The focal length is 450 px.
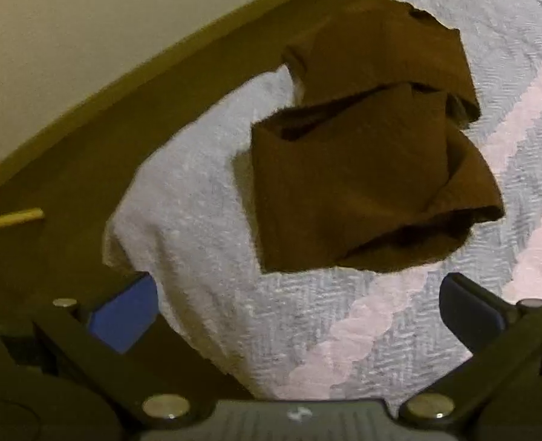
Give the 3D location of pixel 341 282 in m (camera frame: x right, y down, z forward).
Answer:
(0.057, 0.051, 0.365)

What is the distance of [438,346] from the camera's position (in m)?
0.327

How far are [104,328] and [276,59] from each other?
1.328 metres

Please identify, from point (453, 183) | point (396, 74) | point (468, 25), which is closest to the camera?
point (453, 183)

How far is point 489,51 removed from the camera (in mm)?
523

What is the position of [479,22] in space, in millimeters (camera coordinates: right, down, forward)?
(296, -277, 553)

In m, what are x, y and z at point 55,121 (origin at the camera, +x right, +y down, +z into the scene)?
(-0.606, -0.261, 1.150)

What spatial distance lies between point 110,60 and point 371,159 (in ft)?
3.292

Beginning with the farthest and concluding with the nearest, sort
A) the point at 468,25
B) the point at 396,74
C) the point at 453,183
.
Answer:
the point at 468,25 > the point at 396,74 > the point at 453,183

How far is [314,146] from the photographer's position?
1.369ft

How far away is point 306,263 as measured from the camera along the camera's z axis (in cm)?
36.9

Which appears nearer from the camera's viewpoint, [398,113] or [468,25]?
[398,113]

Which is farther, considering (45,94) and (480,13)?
(45,94)

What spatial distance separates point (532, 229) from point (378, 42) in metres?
0.252

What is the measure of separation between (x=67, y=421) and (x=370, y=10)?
0.525 metres

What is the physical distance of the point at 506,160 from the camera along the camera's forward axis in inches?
16.88

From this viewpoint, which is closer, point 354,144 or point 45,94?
point 354,144

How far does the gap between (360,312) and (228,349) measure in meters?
0.118

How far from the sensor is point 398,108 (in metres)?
0.412

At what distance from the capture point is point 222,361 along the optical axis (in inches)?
15.88

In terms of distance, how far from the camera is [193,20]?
4.137ft

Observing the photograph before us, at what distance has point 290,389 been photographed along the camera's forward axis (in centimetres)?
34.6

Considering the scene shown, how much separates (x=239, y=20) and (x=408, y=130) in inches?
45.40
